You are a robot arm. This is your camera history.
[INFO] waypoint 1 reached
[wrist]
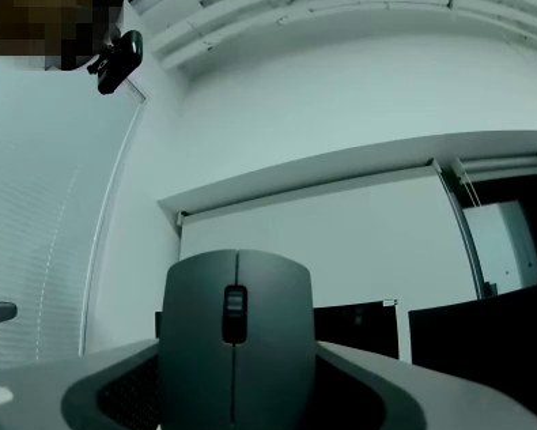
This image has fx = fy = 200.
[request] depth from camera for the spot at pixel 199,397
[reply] 6.0 centimeters.
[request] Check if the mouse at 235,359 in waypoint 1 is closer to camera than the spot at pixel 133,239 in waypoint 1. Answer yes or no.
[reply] Yes.
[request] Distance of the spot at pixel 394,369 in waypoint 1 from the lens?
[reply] 6.2 centimeters.
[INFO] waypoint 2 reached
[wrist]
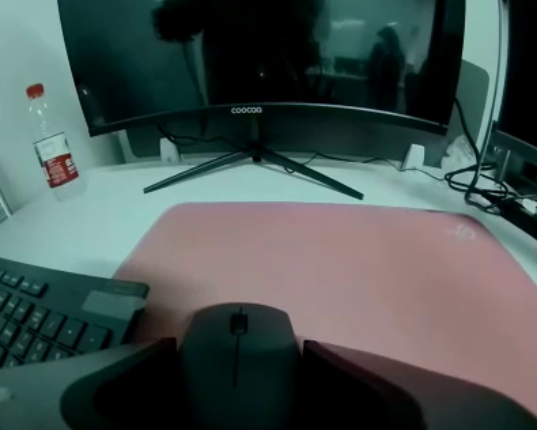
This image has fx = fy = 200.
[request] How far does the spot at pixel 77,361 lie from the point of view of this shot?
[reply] 3.7 centimeters.
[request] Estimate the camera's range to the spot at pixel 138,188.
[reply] 32.2 centimeters.
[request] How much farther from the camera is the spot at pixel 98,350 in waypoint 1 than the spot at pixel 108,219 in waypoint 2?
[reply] 22.7 centimeters.
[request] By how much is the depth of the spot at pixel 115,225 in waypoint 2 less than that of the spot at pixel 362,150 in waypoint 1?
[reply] 55.1 centimeters.
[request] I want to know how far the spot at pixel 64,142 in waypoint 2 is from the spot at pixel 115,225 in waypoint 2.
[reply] 22.6 centimeters.
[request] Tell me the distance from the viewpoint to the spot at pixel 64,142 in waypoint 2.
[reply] 26.2 centimeters.
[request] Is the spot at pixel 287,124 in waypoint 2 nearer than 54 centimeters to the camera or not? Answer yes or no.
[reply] Yes.
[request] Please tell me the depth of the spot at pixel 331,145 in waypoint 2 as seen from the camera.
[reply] 40.8 centimeters.
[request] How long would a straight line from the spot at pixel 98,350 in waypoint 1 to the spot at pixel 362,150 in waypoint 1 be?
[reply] 121.3 centimeters.
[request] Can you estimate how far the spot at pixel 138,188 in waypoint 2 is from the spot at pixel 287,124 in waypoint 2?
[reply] 30.1 centimeters.
